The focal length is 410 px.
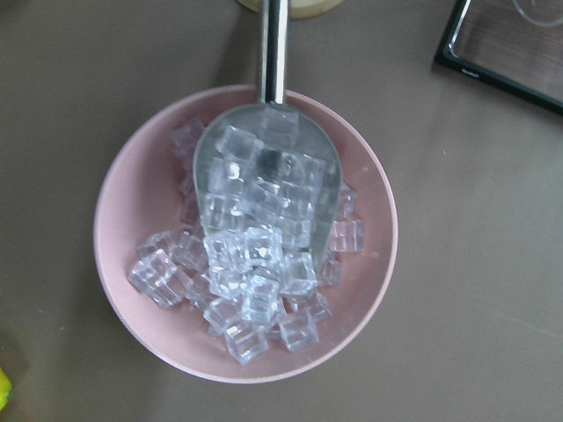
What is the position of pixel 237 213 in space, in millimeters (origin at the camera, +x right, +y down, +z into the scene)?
(-31, 2, 277)

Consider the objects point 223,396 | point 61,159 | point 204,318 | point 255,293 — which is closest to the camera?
point 255,293

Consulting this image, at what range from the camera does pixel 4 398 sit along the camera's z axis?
33.1 centimetres

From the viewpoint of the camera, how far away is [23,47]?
344 mm

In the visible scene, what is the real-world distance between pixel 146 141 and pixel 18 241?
0.175 meters

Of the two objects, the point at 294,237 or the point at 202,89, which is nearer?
the point at 294,237

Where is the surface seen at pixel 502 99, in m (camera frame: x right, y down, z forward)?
(0.204, -0.102, 0.376)

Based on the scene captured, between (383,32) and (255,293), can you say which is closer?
(255,293)

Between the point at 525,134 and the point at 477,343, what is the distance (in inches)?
7.95

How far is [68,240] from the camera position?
0.355 m

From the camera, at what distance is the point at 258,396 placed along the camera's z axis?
37.6 centimetres

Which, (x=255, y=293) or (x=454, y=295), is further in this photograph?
(x=454, y=295)

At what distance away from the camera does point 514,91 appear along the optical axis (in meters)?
0.372

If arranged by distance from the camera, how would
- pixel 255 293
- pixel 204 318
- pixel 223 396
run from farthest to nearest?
1. pixel 223 396
2. pixel 204 318
3. pixel 255 293

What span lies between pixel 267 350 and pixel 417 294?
16.0cm

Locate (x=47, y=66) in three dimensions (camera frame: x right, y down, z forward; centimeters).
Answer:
(-20.0, -12.2, 34.6)

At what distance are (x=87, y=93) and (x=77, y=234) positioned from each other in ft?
0.401

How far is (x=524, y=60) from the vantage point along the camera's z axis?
0.372 m

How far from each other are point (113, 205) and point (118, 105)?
0.120 metres

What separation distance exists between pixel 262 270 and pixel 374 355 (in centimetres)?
16.7

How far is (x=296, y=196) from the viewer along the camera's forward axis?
0.918ft

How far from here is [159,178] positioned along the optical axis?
31.6 cm

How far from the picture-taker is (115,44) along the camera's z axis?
1.146ft
